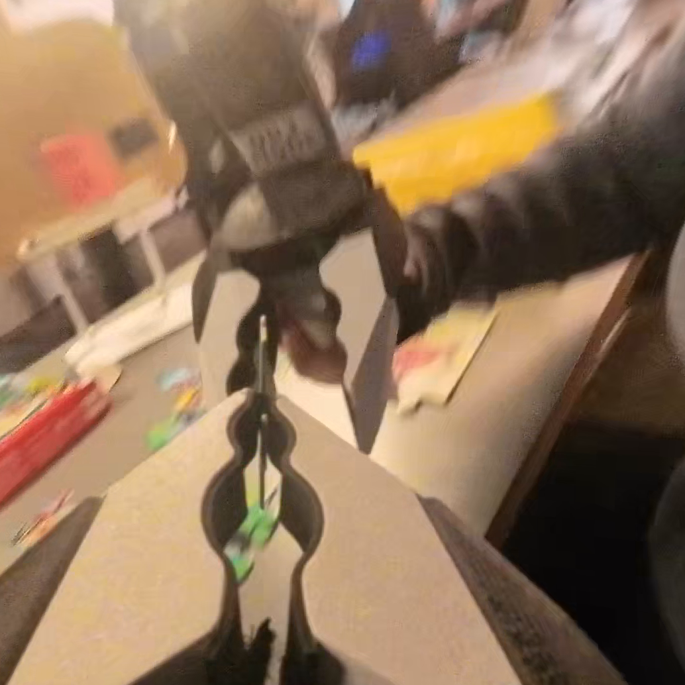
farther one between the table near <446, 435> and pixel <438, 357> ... Pixel <438, 357>
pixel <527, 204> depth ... 381 mm
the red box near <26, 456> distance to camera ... 472 mm
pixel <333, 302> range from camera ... 236 mm
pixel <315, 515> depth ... 93 mm
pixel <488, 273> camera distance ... 375 mm
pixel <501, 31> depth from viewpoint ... 1231 mm
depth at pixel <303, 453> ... 106 mm
